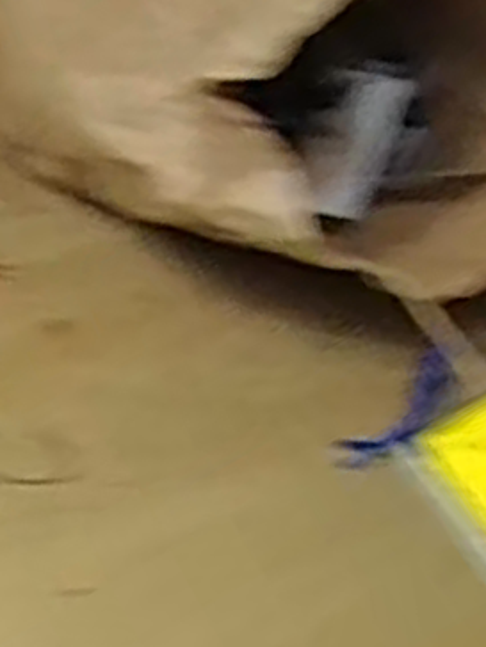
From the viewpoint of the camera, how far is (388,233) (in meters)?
0.697

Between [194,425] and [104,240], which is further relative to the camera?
[104,240]

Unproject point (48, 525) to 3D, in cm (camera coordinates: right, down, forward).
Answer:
(-7.3, 7.6, 47.8)

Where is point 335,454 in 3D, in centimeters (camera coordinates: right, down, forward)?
(3.8, 5.4, 53.8)

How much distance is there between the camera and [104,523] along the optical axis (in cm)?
48.5

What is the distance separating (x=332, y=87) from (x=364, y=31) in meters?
0.131

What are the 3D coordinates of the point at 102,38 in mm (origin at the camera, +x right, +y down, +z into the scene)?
(-67, -136, 605)

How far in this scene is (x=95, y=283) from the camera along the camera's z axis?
2.041ft

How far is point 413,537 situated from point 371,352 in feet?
0.365

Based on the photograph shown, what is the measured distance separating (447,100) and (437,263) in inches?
7.60

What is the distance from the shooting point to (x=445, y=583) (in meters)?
0.479

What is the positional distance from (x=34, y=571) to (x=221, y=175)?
0.190 metres

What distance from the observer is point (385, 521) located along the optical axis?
505 millimetres

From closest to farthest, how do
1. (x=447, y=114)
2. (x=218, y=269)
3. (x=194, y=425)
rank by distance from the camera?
(x=194, y=425) < (x=218, y=269) < (x=447, y=114)

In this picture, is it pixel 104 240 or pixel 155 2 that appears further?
pixel 104 240

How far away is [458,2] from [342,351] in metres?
0.238

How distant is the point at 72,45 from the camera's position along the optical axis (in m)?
0.615

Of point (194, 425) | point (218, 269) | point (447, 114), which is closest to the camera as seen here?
point (194, 425)

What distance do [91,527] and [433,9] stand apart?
1.317 ft

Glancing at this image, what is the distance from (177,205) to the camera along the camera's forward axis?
0.576 metres

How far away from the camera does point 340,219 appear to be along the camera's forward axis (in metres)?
0.656

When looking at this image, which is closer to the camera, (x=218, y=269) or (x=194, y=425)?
(x=194, y=425)

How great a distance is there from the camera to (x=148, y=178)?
1.896 feet
